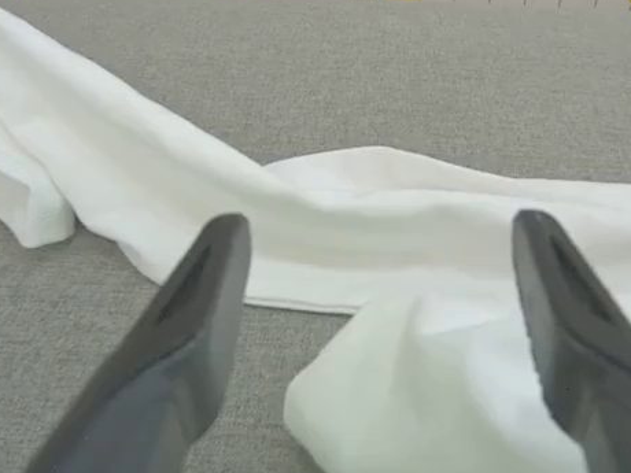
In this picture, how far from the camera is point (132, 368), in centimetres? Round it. 8 centimetres
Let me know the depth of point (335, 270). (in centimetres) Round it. 23 centimetres
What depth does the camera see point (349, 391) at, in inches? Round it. 7 inches
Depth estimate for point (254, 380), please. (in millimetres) 204 millimetres
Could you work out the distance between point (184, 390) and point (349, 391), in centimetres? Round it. 9 centimetres
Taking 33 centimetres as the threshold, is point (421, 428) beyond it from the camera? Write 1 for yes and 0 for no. 0
